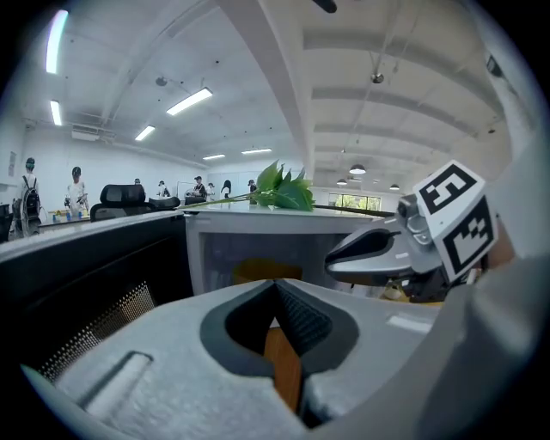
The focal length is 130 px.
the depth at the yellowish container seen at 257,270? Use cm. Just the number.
35
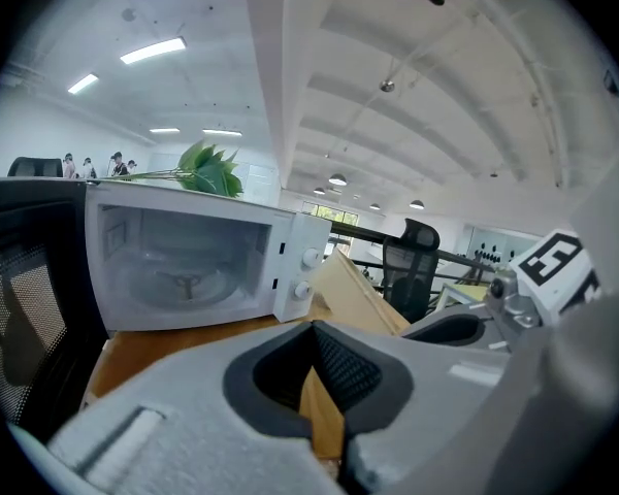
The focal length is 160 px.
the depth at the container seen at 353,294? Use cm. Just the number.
15
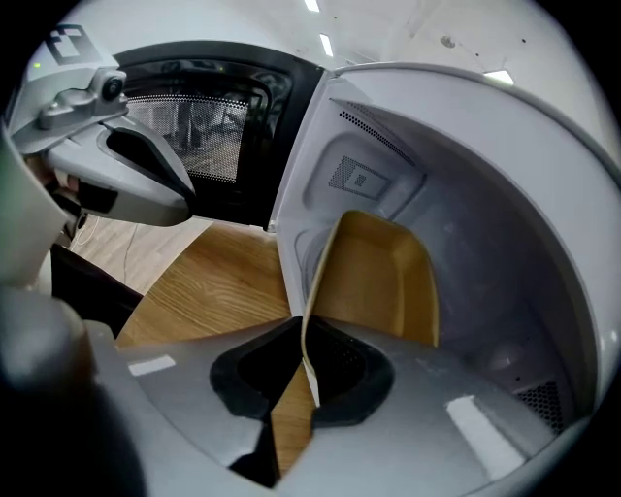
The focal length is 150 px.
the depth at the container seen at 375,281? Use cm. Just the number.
15
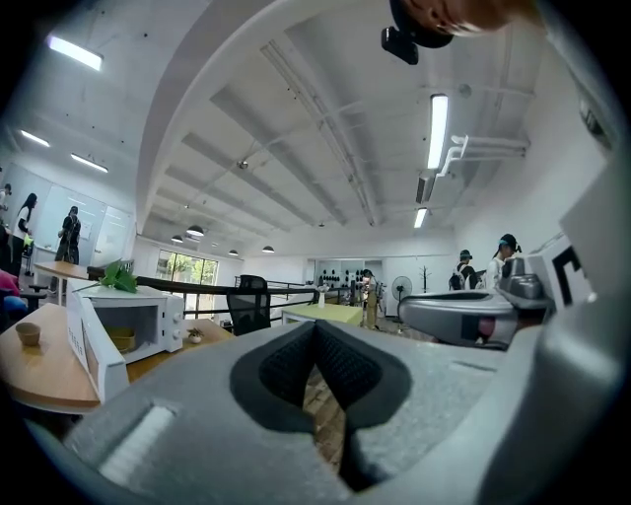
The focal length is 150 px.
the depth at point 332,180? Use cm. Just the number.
348
